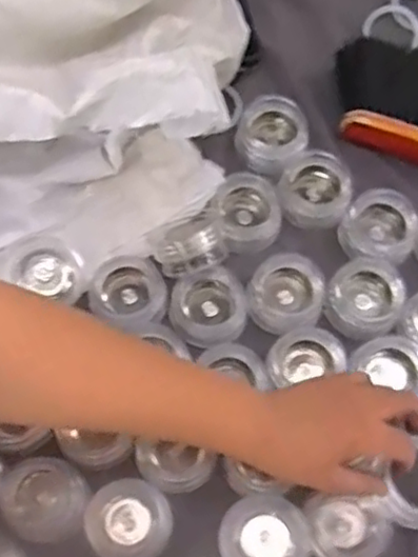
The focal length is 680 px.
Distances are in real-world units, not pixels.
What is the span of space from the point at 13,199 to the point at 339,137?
29.5cm

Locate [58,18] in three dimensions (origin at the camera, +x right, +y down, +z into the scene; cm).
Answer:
(-10.2, -17.4, 48.5)

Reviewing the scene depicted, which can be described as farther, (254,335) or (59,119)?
(254,335)

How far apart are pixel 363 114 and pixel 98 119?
0.801ft

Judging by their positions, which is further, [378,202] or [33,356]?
[378,202]

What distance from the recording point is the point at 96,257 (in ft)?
1.948

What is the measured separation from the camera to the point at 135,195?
1.986 feet

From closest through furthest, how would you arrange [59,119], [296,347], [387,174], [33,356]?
[33,356]
[59,119]
[296,347]
[387,174]

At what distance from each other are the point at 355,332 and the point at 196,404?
0.212 metres

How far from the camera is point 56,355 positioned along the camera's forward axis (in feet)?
1.127

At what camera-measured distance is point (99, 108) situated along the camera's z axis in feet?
1.592

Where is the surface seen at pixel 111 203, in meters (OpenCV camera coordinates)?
(-0.085, -0.064, 0.602)

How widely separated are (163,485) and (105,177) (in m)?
0.270

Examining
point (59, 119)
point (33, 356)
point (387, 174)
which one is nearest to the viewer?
point (33, 356)

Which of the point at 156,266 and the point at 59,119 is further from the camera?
the point at 156,266

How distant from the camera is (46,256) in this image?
0.570 metres

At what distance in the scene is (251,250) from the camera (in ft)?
1.967

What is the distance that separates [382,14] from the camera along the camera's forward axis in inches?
26.99

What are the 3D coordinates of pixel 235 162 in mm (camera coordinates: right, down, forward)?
(25, -107, 654)

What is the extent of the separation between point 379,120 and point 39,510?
429mm

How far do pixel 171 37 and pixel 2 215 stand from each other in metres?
0.202

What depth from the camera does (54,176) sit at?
597 mm

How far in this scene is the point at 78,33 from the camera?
514mm
